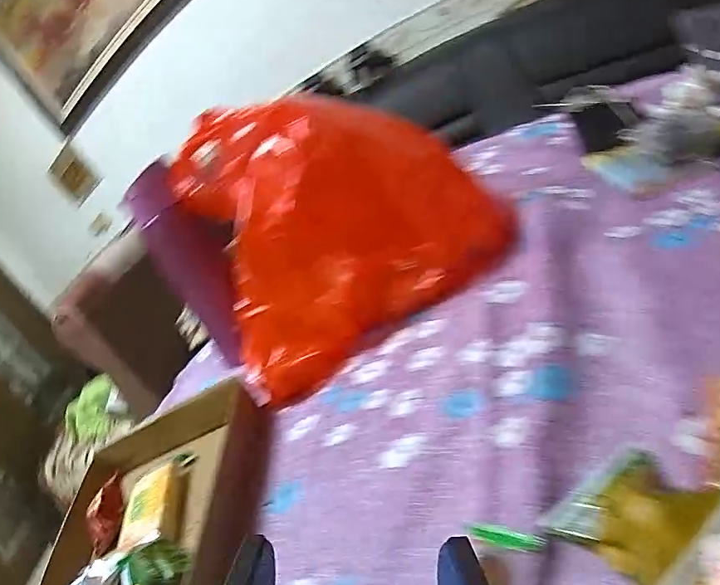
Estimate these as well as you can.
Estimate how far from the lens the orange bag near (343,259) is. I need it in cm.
38.2
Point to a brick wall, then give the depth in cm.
Not found.
